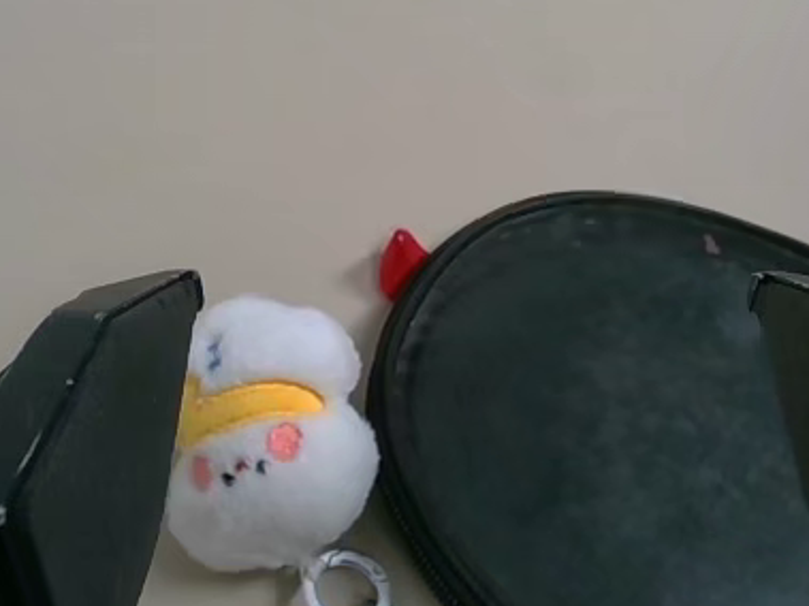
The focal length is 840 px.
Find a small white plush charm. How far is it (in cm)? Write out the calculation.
Pixel: (274, 470)
Opposite edges: (259, 567), (298, 307)
Apparent size = sqrt((298 - 259)^2 + (567 - 307)^2) = 263 px
Real size: about 6.0 cm
Depth = focal length * real size / apparent size = 840 * 6.0 / 263 = 19.2 cm
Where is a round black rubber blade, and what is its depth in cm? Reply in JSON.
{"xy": [592, 485], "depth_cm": 21.8}
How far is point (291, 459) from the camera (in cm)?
18.1
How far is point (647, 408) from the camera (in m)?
0.235
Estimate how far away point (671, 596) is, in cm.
19.5
